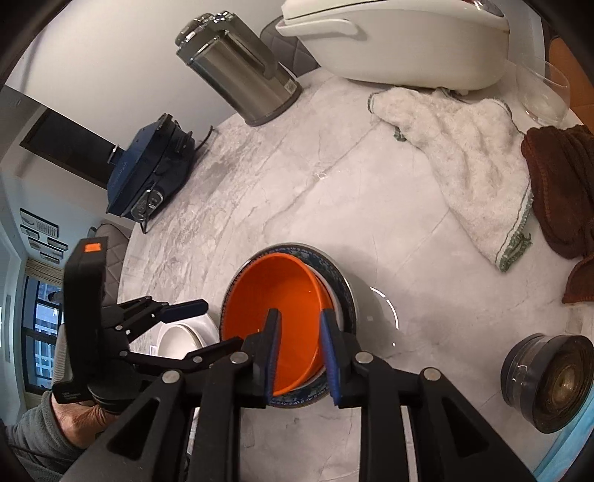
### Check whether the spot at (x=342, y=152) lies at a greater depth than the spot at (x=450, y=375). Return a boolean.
True

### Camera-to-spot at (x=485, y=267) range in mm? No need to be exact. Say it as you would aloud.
One hundred fifty-four millimetres

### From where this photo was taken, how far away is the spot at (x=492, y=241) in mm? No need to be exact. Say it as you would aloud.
One hundred thirty-nine millimetres

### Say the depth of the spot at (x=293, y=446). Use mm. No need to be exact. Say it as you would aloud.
One hundred ninety millimetres

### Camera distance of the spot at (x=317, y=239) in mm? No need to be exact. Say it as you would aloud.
Two hundred fifty-eight millimetres

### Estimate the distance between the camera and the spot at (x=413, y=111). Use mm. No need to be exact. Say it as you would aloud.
One hundred ninety-five millimetres

